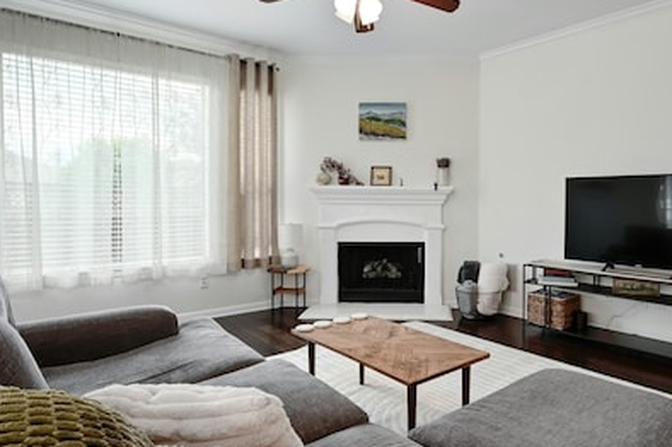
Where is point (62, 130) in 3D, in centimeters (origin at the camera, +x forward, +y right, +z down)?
(409, -216, -78)

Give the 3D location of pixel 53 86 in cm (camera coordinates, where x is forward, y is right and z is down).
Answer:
(404, -222, -113)

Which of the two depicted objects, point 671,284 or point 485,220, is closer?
point 671,284

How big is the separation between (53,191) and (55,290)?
801mm

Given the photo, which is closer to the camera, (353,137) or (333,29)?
(333,29)

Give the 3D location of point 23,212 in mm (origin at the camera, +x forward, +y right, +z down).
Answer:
(4001, -2357, -110)

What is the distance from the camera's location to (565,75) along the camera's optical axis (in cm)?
389

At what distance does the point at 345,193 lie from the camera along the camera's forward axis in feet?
16.4

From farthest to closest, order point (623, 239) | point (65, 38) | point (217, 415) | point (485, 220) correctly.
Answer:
point (485, 220)
point (65, 38)
point (623, 239)
point (217, 415)

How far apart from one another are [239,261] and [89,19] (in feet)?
8.23

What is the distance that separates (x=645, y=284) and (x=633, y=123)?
1.34m

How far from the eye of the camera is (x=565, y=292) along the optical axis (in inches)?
149

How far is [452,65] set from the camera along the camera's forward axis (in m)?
4.80

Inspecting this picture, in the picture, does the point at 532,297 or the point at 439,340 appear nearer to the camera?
the point at 439,340

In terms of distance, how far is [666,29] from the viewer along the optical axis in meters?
3.13

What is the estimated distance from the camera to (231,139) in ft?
15.7

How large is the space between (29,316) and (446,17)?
4.16 m

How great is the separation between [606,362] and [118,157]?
4326mm

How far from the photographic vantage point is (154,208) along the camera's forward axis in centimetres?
451

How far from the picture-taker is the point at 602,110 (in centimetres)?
362

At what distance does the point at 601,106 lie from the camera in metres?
3.63

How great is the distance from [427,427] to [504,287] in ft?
10.3

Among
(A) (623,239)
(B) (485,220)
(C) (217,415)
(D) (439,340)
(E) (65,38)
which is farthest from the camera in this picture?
(B) (485,220)
